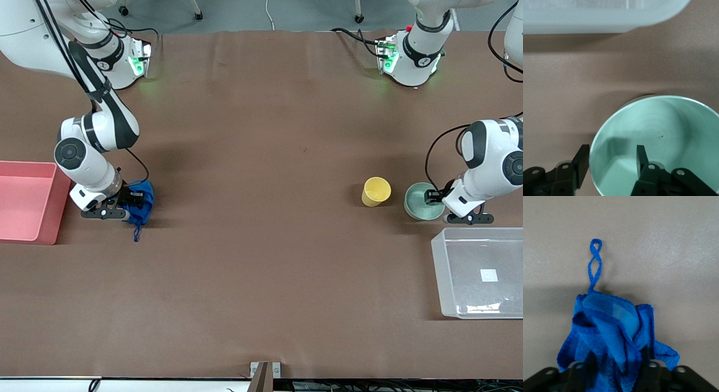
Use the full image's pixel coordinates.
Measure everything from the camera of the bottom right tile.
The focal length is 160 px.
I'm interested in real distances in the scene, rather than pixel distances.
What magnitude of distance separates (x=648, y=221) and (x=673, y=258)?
4.3cm

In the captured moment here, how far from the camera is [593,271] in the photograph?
15.8 centimetres

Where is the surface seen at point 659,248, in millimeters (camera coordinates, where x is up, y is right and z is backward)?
(44, 37, -151)

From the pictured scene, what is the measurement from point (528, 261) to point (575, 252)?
49 mm

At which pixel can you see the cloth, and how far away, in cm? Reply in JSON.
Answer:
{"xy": [614, 325], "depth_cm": 10.9}

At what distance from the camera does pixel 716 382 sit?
0.529 ft

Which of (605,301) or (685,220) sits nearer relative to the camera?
(605,301)

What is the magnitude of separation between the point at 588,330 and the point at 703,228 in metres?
0.139

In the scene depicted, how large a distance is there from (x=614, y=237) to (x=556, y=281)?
2.85 inches

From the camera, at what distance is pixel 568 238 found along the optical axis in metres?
0.156

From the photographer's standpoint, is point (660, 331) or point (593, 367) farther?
point (660, 331)

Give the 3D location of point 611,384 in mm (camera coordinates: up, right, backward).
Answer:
(-66, -7, -114)

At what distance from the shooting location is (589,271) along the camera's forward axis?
0.516 ft

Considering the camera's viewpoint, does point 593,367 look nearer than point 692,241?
Yes

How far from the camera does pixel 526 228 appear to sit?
158 millimetres

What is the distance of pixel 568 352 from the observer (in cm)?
13.9

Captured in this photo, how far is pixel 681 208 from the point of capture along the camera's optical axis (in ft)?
0.477

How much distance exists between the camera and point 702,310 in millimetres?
154
